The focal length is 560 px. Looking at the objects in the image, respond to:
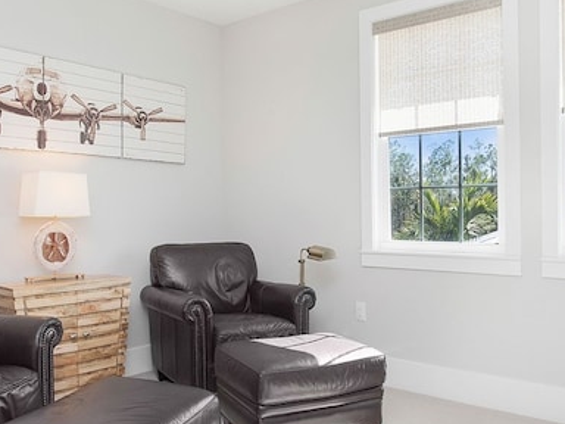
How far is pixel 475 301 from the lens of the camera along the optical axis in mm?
3330

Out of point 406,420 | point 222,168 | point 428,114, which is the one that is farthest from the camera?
point 222,168

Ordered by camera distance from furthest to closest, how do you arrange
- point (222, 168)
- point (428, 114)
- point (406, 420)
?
point (222, 168), point (428, 114), point (406, 420)

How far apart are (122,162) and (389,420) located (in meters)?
2.46

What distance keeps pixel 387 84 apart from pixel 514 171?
1.05 meters

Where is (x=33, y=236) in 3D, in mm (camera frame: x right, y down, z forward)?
(-1552, 151, 3432)

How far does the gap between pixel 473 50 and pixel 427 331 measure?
5.77ft

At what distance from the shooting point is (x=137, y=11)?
160 inches

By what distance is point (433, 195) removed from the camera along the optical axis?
365 cm

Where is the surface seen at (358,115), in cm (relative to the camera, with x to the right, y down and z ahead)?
(52, -67, 386)

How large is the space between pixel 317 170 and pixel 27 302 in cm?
214

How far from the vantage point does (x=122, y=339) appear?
137 inches

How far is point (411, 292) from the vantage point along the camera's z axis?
3595 mm

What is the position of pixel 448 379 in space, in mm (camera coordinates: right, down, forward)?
(1014, 1024, 3412)

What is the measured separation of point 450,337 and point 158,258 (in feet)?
6.43

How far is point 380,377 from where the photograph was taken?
266 cm

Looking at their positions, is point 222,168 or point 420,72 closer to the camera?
point 420,72

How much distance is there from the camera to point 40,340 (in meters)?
2.40

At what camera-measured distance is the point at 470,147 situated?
3.49m

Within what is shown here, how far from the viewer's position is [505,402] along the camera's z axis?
10.4ft

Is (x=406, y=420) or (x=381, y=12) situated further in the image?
(x=381, y=12)

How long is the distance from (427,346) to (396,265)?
54 centimetres
